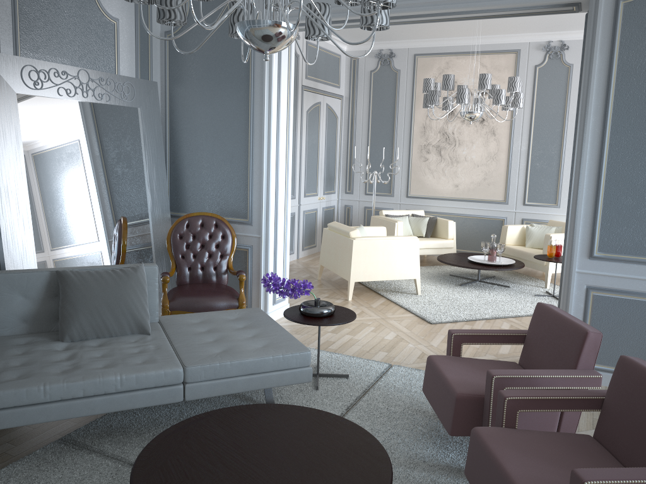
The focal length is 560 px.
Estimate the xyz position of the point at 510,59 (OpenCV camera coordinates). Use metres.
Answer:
(2.24, -2.06, 6.67)

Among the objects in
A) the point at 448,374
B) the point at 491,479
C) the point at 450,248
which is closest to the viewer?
the point at 491,479

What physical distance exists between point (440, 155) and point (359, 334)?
376 centimetres

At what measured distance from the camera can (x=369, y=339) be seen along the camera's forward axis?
394 cm

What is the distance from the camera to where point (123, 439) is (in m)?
2.47

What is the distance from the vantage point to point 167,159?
4443mm

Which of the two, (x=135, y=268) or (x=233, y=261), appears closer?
(x=135, y=268)

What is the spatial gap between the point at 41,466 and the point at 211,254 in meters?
2.03

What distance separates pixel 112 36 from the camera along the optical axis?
12.9 ft

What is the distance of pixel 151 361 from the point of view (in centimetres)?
244

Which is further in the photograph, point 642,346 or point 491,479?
point 642,346

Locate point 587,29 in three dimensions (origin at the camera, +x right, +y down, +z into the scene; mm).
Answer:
(1473, -1128, 3114)

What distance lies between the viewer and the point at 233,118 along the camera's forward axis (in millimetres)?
4149

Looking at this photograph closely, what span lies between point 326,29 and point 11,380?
1.92 metres

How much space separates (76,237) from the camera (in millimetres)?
3598

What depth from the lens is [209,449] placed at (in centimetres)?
199

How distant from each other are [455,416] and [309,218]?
16.1 ft

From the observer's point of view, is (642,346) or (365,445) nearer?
(365,445)

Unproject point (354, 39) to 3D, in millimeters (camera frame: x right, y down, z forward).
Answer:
(400, -2470, 7157)

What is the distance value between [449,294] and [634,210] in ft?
7.70

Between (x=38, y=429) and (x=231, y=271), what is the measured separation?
1.76 meters

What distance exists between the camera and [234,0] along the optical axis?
79.0 inches

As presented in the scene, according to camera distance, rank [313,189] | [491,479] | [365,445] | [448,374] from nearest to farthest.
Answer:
[491,479], [365,445], [448,374], [313,189]
